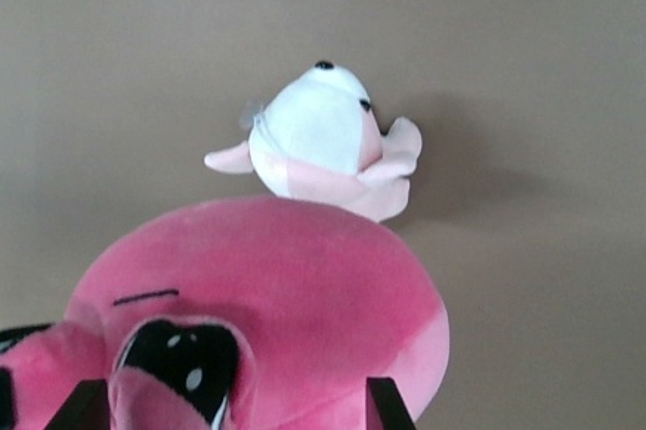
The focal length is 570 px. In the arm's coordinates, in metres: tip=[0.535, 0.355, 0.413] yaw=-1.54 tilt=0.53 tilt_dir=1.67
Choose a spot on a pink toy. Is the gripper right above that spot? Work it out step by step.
Pink toy: at (235, 321)
Where the gripper would land: (254, 384)
Offset right in the image ≈ -0.015 m
Offset up in the image ≈ 0.013 m
Image right, in the arm's axes = (cos(yaw), sin(yaw)) = (cos(-1.54), sin(-1.54)) = (0.031, -1.000)
Image up, in the arm's axes = (-sin(yaw), cos(yaw)) = (1.000, 0.031)
Move = offset right * image right + offset up * image up = -0.015 * (0.031, -1.000) + 0.013 * (1.000, 0.031) = (0.013, 0.015) m
Target = tip + move = (0.535, 0.355) + (0.013, 0.015) = (0.548, 0.370) m
Distance to move = sqrt(0.013^2 + 0.015^2) = 0.01985 m
Lined up (within 0.02 m)? 0.01985 < 0.02, so yes
